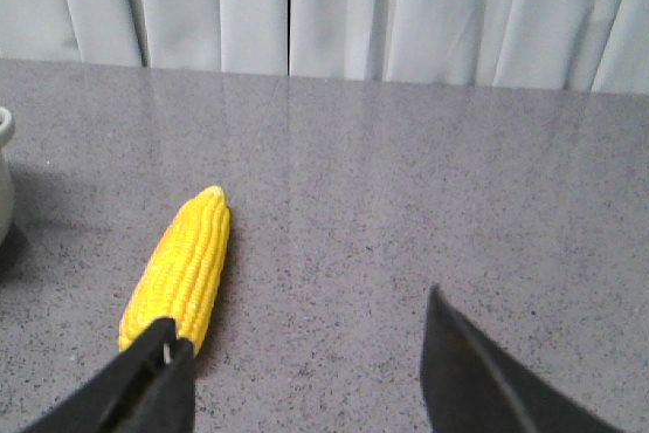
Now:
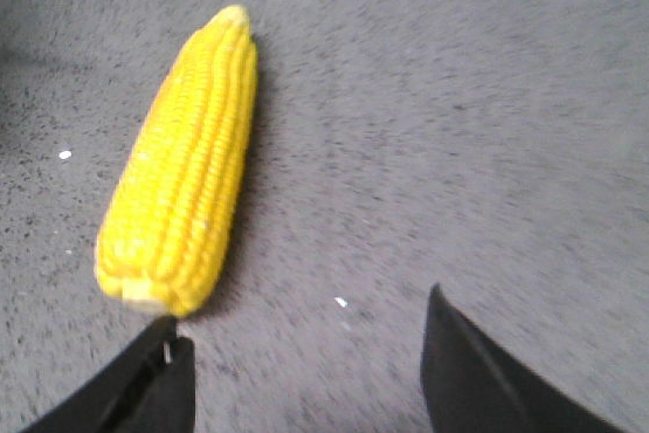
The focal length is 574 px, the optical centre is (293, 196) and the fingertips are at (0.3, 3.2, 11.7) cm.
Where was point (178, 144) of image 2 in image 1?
[178, 260]
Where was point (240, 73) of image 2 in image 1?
[219, 222]
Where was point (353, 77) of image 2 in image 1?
[296, 231]
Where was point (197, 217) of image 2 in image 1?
[190, 301]
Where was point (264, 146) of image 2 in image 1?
[234, 274]
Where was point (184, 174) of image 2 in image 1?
[182, 276]
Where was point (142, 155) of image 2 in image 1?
[153, 267]
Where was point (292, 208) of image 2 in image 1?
[253, 311]
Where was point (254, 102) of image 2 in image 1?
[227, 244]
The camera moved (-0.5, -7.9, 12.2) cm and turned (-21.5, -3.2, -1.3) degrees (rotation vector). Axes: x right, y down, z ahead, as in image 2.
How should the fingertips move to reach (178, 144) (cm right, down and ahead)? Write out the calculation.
Match in image 1: (178, 260)
Lens distortion: small
Without the rotation = (178, 260) rotated by (21.5, 3.2, 1.3) degrees = (209, 39)
Shift in y = 39 − 144 = -105 px
Pixels from centre = 39 − 196 = -157 px
Depth = (focal length × move down − pixels from centre × move ahead) ÷ shift = (574 × (-7.9) − (-157) × 12.2) ÷ (-105) = (-4534.6 − (-1915.4)) ÷ (-105) = -2619.2 ÷ (-105) = 24.9 cm
Right of the camera = (x − centre x) × depth ÷ focal length = (178 − 293) × 24.9 ÷ 574 = -5.0 cm
Down from the camera = (y − centre y) × depth ÷ focal length = (144 − 196) × 24.9 ÷ 574 = -2.3 cm
Offset = (right, down, depth) − fingertips = (-5.0, -2.3, 24.9) − (0.3, 3.2, 11.7) = (-5.3, -5.5, 13.2) cm
Between the fingers? no
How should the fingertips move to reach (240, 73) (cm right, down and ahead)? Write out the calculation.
Match in image 1: (219, 222)
Lens distortion: small
Without the rotation = (219, 222) rotated by (21.5, 3.2, 1.3) degrees = (250, -2)
Shift in y = -2 − 73 = -75 px
Pixels from centre = -2 − 196 = -198 px
Depth = (focal length × move down − pixels from centre × move ahead) ÷ shift = (574 × (-7.9) − (-198) × 12.2) ÷ (-75) = (-4534.6 − (-2415.6)) ÷ (-75) = -2119 ÷ (-75) = 28.3 cm
Right of the camera = (x − centre x) × depth ÷ focal length = (240 − 293) × 28.3 ÷ 574 = -2.6 cm
Down from the camera = (y − centre y) × depth ÷ focal length = (73 − 196) × 28.3 ÷ 574 = -6.1 cm
Offset = (right, down, depth) − fingertips = (-2.6, -6.1, 28.3) − (0.3, 3.2, 11.7) = (-2.9, -9.3, 16.6) cm
Between the fingers? no
